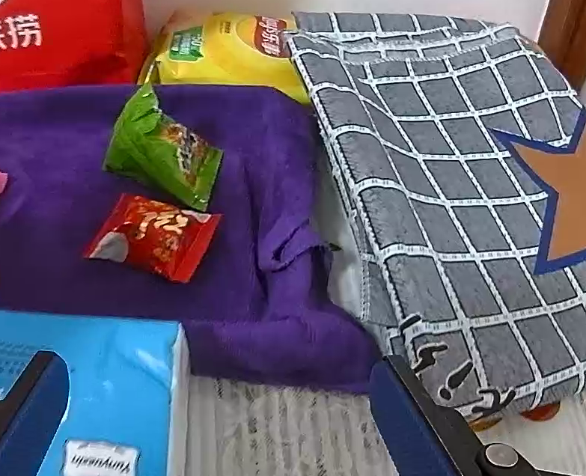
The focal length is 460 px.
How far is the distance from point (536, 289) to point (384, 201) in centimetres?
11.6

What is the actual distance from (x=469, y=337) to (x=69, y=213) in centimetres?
24.9

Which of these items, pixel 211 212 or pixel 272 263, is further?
pixel 211 212

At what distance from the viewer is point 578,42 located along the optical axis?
0.43 meters

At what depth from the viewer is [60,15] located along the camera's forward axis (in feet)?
0.89

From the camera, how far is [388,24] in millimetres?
374

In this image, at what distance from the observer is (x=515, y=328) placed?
0.750ft

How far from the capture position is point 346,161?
10.27 inches

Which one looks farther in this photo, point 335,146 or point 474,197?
point 474,197

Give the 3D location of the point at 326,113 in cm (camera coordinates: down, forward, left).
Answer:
(-7.7, 28.1, -2.2)

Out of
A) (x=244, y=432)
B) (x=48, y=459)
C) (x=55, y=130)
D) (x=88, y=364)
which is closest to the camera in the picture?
(x=48, y=459)

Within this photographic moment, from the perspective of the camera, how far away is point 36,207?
0.27m

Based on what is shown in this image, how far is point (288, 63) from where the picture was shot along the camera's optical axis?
0.36 m

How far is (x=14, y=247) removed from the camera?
0.25 meters

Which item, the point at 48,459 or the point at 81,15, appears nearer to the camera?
the point at 48,459

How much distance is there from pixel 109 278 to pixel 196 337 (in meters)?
0.08

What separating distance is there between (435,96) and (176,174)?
8.62 inches

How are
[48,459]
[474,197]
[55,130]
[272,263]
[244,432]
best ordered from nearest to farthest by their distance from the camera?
[48,459] → [244,432] → [272,263] → [474,197] → [55,130]

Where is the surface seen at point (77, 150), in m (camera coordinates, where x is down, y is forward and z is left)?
(-0.066, 0.313, 0.159)

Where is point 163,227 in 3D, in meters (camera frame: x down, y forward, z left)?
(-0.006, 0.248, 0.071)

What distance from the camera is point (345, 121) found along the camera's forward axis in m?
0.28

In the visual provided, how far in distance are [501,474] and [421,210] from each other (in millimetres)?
207

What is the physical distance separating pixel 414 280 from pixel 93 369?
15.2cm
